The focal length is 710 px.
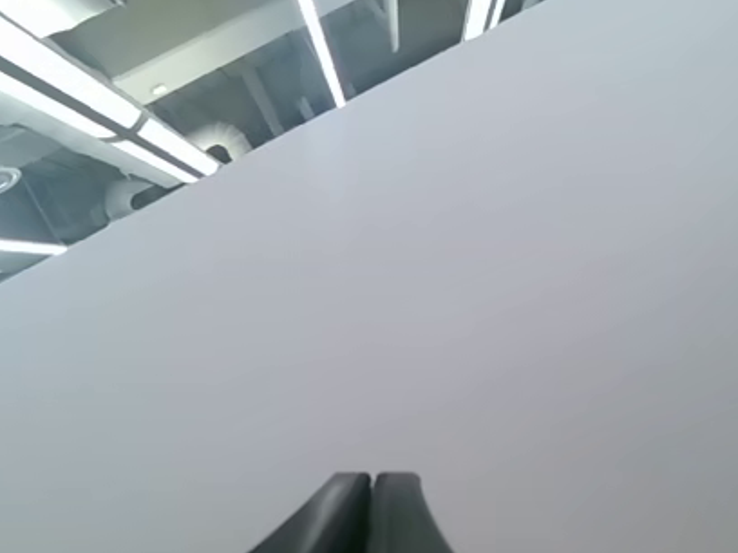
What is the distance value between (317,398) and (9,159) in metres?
3.555

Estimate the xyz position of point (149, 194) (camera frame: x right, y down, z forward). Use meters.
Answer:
(-1.257, -0.469, 4.269)

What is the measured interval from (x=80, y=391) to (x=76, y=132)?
3299mm

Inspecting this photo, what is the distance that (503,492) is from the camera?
592mm

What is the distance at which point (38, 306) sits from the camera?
2.016 ft

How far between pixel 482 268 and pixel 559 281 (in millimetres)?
67

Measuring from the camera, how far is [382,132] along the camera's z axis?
0.592m

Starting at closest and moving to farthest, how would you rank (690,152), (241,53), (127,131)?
(690,152) < (127,131) < (241,53)

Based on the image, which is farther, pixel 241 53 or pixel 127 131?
pixel 241 53

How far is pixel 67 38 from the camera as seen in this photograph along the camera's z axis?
3174 mm

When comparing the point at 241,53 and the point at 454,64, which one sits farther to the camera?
the point at 241,53

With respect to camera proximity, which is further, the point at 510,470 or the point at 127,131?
the point at 127,131

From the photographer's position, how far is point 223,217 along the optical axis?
23.69 inches

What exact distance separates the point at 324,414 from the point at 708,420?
0.335 meters

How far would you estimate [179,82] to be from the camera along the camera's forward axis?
4.099 m

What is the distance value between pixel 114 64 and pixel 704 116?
348.0 centimetres

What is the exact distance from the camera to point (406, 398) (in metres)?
0.594

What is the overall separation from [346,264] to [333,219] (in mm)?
39

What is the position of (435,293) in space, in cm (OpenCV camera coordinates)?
(5.6, 1.5, 59.1)

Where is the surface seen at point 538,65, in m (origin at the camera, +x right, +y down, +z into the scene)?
(0.142, -0.176, 0.585)

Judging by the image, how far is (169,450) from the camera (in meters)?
0.601

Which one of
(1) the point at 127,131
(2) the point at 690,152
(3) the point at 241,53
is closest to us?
(2) the point at 690,152

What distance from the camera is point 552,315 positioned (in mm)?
587
